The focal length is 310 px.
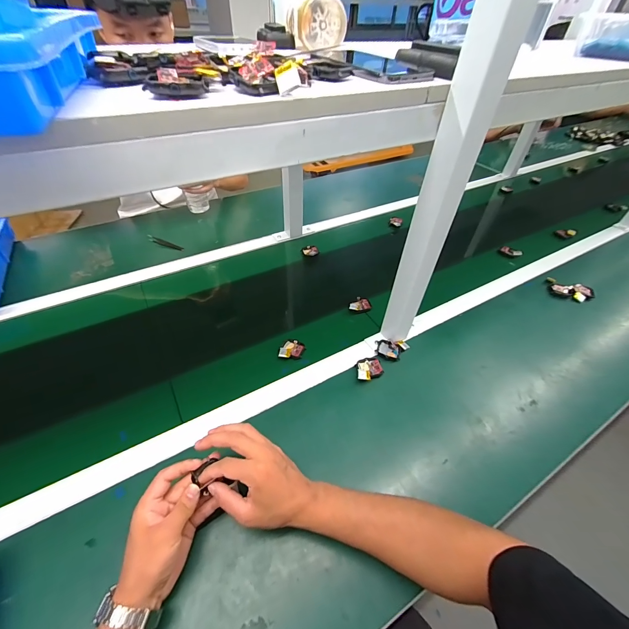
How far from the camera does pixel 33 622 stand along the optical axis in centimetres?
33.0

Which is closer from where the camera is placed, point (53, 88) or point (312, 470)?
point (53, 88)

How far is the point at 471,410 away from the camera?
0.51m

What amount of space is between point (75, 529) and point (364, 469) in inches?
14.95

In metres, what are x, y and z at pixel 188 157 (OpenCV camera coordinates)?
(-0.105, -0.131, 0.254)

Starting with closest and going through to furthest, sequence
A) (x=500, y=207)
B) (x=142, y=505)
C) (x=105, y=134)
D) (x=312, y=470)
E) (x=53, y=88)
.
(x=53, y=88), (x=105, y=134), (x=142, y=505), (x=312, y=470), (x=500, y=207)

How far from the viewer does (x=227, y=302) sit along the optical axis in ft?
4.34

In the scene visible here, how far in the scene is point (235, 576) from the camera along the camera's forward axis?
1.183 feet

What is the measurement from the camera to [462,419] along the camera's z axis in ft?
1.65

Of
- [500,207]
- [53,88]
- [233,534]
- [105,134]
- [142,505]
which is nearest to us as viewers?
[53,88]

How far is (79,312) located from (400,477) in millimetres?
850

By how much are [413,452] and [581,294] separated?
550 mm

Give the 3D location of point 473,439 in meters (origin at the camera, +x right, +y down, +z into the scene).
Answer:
(0.249, 0.196, 0.480)

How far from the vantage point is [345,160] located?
251.9cm

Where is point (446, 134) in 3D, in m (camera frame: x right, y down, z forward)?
(0.154, -0.210, 0.357)

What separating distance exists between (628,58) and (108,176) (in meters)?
0.84

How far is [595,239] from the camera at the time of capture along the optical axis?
2.679 ft

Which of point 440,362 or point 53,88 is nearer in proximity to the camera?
point 53,88

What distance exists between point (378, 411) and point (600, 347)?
469 mm

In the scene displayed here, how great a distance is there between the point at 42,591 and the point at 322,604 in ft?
1.04

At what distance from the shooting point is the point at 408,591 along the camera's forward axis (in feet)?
1.15

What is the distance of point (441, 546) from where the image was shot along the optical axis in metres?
0.33

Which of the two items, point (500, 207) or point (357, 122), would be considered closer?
point (357, 122)
